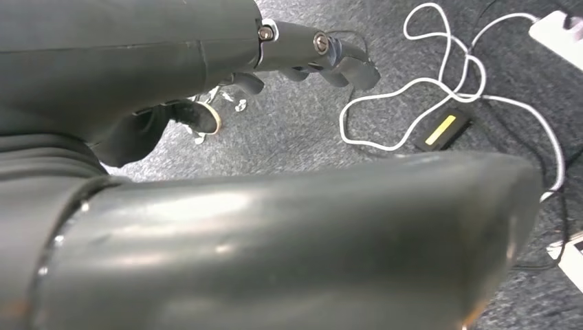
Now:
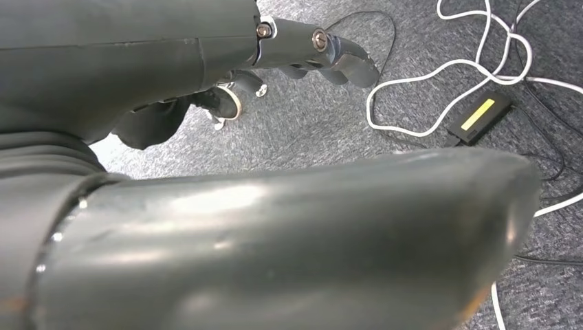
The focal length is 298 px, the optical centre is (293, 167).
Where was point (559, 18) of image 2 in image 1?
[509, 42]
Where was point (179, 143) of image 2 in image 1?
[159, 157]
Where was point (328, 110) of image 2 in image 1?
[305, 125]
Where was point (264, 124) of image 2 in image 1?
[243, 138]
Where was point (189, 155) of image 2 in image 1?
[170, 169]
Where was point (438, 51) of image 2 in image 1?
[405, 69]
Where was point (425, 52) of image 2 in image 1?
[393, 70]
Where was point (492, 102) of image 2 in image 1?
[453, 118]
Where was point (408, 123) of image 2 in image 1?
[379, 137]
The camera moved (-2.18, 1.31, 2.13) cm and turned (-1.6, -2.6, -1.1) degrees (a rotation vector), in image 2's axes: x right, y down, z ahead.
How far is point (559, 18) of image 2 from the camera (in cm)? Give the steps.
Match in image 1: (509, 42)
Lens distortion: small
With the camera's turn undone = (509, 42) rotated by (1.6, 2.6, 1.1) degrees = (536, 32)
Shift in x = 536 - 559 = -23 px
Pixels from centre = 536 - 293 = 243 px
Depth = (focal length * move right - pixels from centre * move ahead) / shift = (298 * (-2.18) - 243 * 2.13) / (-23) = (-649.64 - 517.59) / (-23) = -1167.23 / (-23) = 50.7 cm
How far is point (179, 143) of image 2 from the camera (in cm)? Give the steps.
Match in image 1: (159, 157)
Lens distortion: small
With the camera's turn undone = (159, 157) rotated by (1.6, 2.6, 1.1) degrees = (175, 147)
Shift in x = 175 - 179 = -4 px, too small to triangulate
Estimated depth ≈ 108.3 cm
